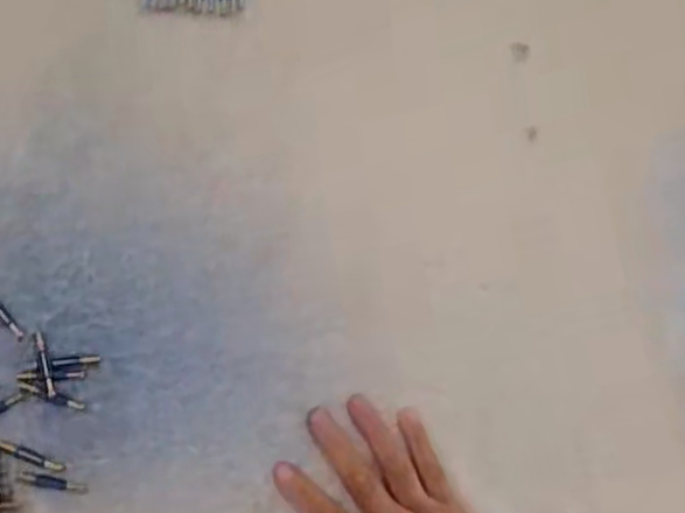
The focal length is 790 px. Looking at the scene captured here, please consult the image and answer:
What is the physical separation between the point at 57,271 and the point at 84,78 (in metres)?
0.124

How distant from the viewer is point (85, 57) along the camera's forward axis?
1.569 feet

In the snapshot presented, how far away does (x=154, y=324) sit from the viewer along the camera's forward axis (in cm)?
48.0

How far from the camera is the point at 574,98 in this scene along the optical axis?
0.615m

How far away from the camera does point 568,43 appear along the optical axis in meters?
0.617

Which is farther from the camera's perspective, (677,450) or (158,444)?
(677,450)

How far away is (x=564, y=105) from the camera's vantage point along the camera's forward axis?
2.030 ft

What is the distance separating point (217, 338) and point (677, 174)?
33.0 cm

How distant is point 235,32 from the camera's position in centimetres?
50.6

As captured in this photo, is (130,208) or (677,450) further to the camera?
(677,450)

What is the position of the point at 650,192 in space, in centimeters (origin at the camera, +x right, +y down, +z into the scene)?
(20.1, -4.4, 58.8)

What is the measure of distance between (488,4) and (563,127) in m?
0.115

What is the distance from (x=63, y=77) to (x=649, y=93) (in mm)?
398

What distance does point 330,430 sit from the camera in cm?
50.3

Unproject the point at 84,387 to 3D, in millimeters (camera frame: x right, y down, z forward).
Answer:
(-158, 80, 464)

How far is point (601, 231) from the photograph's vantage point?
23.52 inches

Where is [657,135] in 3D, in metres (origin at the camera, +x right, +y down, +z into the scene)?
(0.206, -0.083, 0.589)

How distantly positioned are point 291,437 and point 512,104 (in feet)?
1.018

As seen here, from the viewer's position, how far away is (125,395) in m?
0.470

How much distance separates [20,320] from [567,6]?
1.468ft
